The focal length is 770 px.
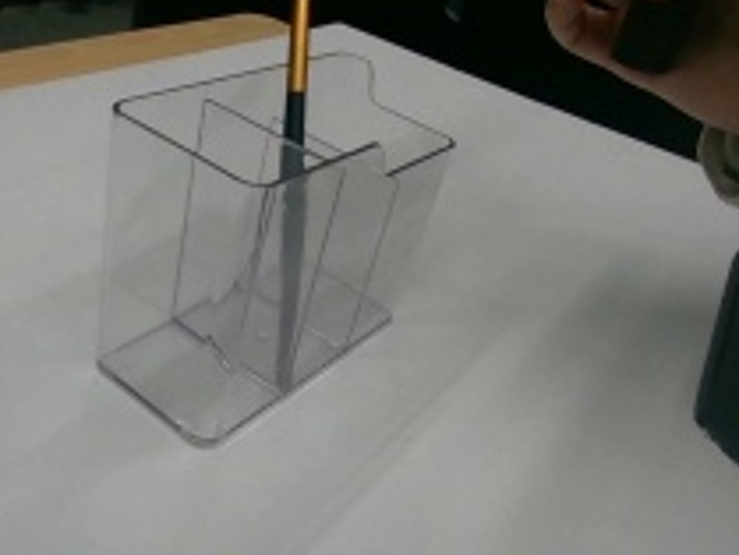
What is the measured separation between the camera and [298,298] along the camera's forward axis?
253 millimetres

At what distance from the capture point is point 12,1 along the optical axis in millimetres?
2466

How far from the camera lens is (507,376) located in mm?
338

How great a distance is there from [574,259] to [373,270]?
18.8 centimetres

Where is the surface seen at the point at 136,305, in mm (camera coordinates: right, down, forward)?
(-78, 9, 248)

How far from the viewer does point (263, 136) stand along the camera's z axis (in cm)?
24.9

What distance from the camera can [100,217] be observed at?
360 mm

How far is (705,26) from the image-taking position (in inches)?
12.55

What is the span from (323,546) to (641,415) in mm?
166

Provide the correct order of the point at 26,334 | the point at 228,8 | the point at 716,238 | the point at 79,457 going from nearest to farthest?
the point at 79,457, the point at 26,334, the point at 716,238, the point at 228,8

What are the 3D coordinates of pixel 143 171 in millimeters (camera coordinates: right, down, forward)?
(-68, -32, 223)

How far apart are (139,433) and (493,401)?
145 mm

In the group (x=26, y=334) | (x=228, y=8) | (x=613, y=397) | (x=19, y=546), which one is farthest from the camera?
(x=228, y=8)

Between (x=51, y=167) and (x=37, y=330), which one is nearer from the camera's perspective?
(x=37, y=330)

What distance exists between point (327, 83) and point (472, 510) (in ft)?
0.569

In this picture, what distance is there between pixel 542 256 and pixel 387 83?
0.259 meters

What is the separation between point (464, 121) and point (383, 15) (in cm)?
63.8

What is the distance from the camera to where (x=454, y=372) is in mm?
330

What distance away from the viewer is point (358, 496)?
257 mm

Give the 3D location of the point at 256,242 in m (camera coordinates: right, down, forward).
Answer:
(-0.032, -0.010, 0.212)

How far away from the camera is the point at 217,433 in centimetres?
25.5

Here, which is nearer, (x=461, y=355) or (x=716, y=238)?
(x=461, y=355)

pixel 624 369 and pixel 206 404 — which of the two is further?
pixel 624 369
